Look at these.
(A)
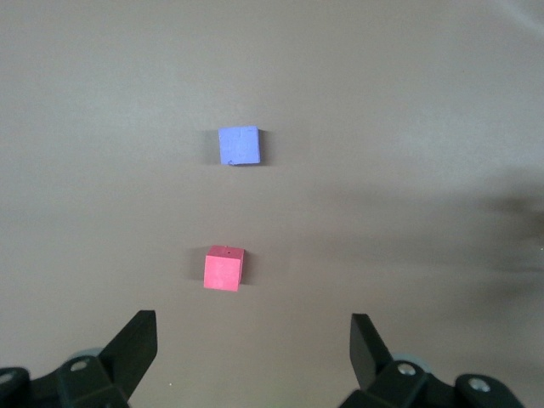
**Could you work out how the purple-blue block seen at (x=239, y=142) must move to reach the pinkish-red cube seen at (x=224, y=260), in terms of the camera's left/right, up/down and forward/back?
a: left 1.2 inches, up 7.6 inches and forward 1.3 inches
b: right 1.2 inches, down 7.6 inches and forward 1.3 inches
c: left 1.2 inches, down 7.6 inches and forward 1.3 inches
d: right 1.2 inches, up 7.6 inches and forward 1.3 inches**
c

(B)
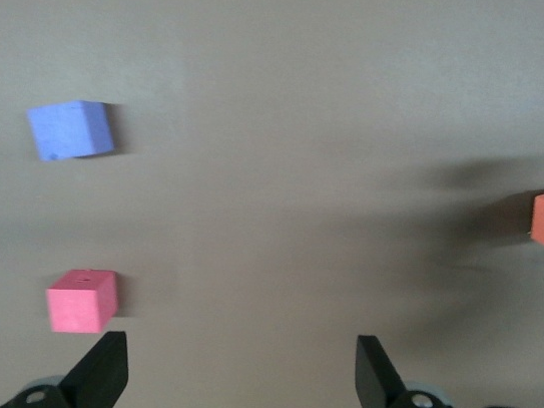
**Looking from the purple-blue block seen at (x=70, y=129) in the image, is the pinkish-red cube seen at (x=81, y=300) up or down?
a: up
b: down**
b

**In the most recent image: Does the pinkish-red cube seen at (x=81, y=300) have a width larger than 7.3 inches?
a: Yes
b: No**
b

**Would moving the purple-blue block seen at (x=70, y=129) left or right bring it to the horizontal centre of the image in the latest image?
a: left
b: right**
b

